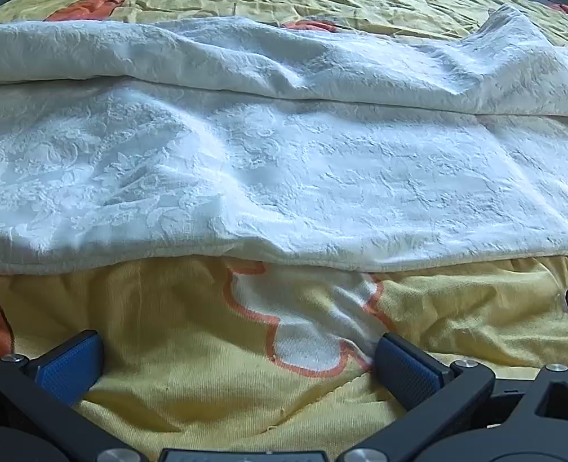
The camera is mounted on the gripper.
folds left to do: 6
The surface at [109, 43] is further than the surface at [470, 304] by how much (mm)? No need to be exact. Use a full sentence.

Along the optical axis, the surface at [109, 43] is offset behind the surface at [470, 304] by 79mm.

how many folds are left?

6 folds

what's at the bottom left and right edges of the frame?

black gripper fingers with blue pads

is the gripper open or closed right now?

open

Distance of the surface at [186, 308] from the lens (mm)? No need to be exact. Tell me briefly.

The depth of the surface at [186, 308] is 150mm.

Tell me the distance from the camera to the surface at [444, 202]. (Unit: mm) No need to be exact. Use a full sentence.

The estimated depth of the surface at [444, 202] from the camera is 208mm.

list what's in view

A white patterned cloth, a yellow bedspread with an orange-outlined print, and a black gripper with blue pads.

